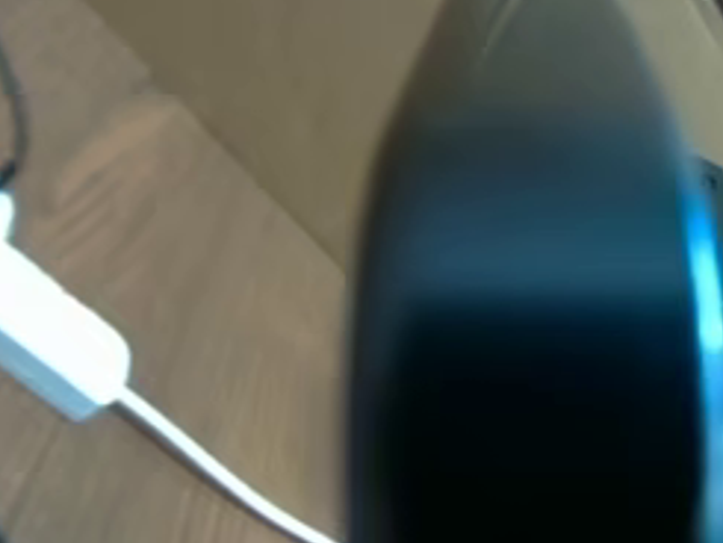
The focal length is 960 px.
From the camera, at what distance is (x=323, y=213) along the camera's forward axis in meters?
0.954

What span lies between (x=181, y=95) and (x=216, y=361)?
0.959 feet

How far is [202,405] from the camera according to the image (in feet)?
2.218

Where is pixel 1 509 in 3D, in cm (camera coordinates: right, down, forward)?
(-17.4, 11.9, 50.4)

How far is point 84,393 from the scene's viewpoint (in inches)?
22.29

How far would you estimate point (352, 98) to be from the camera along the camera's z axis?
2.907ft

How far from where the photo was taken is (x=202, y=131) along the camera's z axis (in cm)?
90.9

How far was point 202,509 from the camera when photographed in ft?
2.022

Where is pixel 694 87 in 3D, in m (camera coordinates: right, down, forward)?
(0.304, -0.169, 0.848)

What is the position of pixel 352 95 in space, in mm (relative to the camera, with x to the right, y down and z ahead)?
(-3, -155, 884)

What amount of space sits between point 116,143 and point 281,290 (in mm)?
178

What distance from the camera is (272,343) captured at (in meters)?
0.794

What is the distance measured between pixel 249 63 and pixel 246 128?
0.204 ft

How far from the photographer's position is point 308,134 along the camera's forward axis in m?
0.910

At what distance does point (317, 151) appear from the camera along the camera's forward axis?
919 mm
